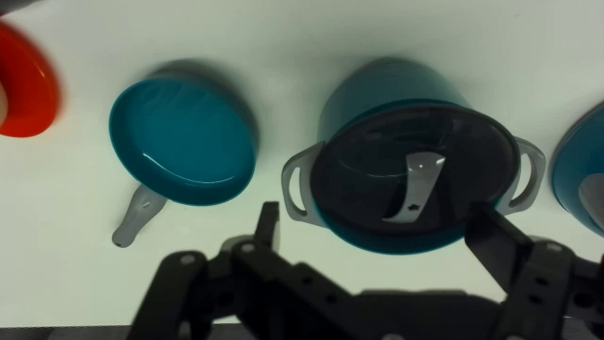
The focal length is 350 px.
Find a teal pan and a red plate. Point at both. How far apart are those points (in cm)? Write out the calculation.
Teal pan: at (189, 132), depth ≈ 29.0 cm
Red plate: at (30, 89), depth ≈ 27.0 cm
Offset across the image ≈ 12.2 cm
Depth offset = 29.0 - 27.0 = 2.0 cm
Distance = sqrt(offset across the image^2 + depth offset^2) = sqrt(12.2^2 + 2.0^2) = 12.4 cm
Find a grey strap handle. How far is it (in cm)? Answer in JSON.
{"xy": [421, 183], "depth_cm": 17.6}
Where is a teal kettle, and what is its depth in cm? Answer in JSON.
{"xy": [580, 160], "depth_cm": 25.1}
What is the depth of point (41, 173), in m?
0.328
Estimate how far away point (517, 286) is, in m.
0.090
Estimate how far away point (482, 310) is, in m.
0.089
